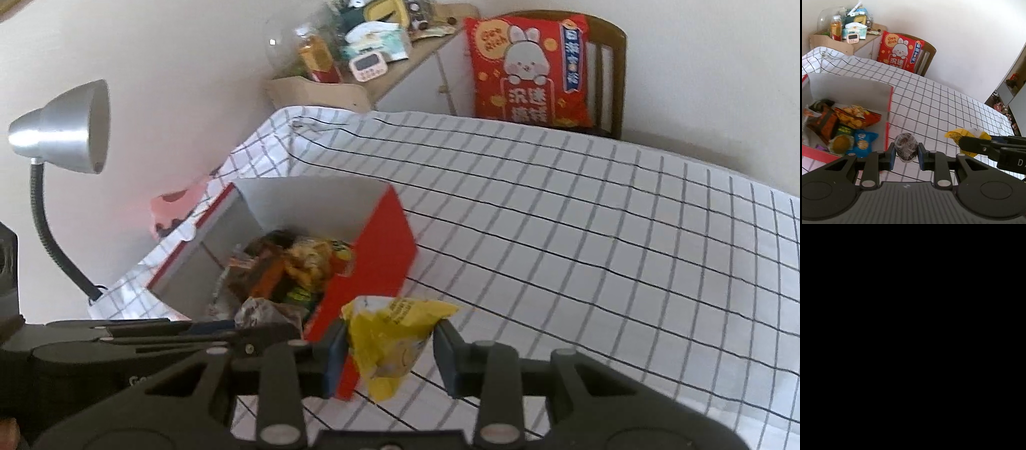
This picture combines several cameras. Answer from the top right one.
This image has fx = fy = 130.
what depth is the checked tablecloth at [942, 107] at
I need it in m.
0.523 m

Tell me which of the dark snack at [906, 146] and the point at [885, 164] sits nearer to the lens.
The point at [885, 164]

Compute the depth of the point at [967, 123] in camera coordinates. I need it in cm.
50.7 cm

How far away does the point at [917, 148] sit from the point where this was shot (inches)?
5.0 in

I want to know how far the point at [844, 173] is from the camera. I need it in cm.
6.3 cm

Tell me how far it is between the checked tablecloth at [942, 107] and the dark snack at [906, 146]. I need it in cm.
41.5 cm

